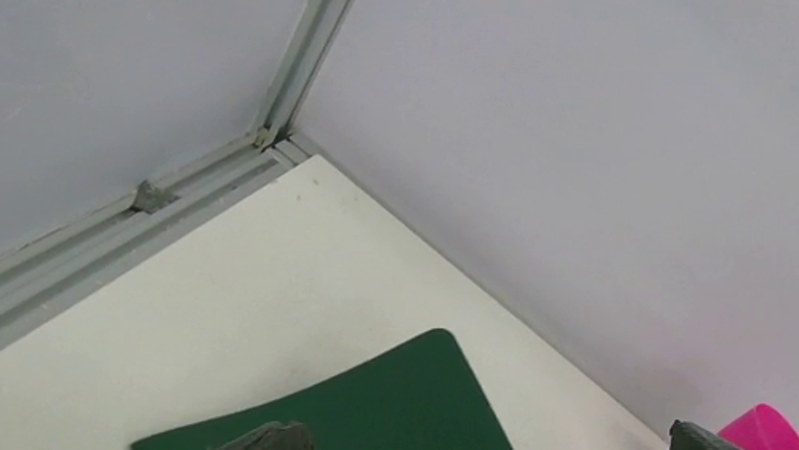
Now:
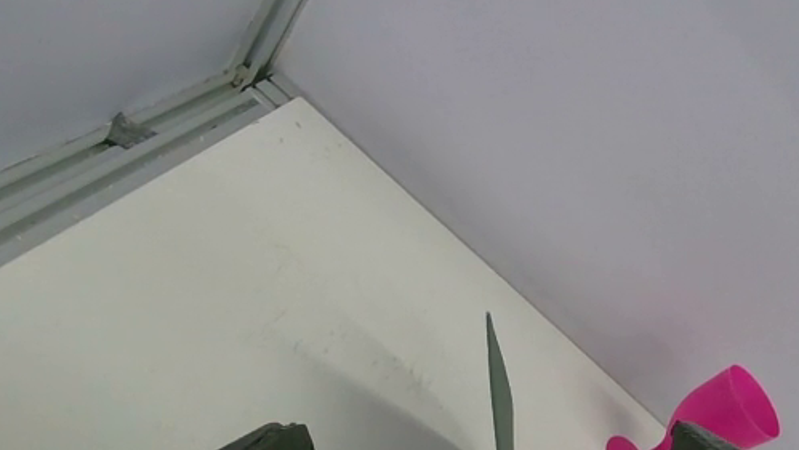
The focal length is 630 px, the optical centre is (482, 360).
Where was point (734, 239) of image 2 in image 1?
[755, 274]
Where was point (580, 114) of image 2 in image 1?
[591, 158]
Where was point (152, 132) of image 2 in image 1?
[176, 196]
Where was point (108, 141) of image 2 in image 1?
[133, 208]
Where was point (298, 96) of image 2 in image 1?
[316, 154]
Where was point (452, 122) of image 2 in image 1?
[465, 171]
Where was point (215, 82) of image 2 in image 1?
[237, 145]
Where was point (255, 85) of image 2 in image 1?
[275, 145]
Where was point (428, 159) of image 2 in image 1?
[443, 208]
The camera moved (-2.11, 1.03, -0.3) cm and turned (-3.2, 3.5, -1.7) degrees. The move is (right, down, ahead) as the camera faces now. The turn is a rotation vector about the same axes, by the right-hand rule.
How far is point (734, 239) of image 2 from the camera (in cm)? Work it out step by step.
Same point in image 1: (755, 274)
Lens distortion: small
Without the rotation = (755, 274) rotated by (3.2, -3.5, 1.7) degrees = (715, 248)
Disparity in x = 715 - 734 = -19 px
Pixels from centre = 715 - 482 = 233 px
Depth = (focal length * move right - pixels from centre * move ahead) / disparity = (630 * (-2.11) - 233 * (-0.3)) / (-19) = (-1329.3 - (-69.9)) / (-19) = -1259.4 / (-19) = 66.3 cm
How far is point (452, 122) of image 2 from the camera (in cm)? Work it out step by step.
Same point in image 1: (465, 171)
Lens distortion: small
Without the rotation = (465, 171) rotated by (3.2, -3.5, 1.7) degrees = (432, 130)
Disparity in x = 432 - 452 = -20 px
Pixels from centre = 432 - 482 = -50 px
Depth = (focal length * move right - pixels from centre * move ahead) / disparity = (630 * (-2.11) - (-50) * (-0.3)) / (-20) = (-1329.3 - 15) / (-20) = -1344.3 / (-20) = 67.2 cm
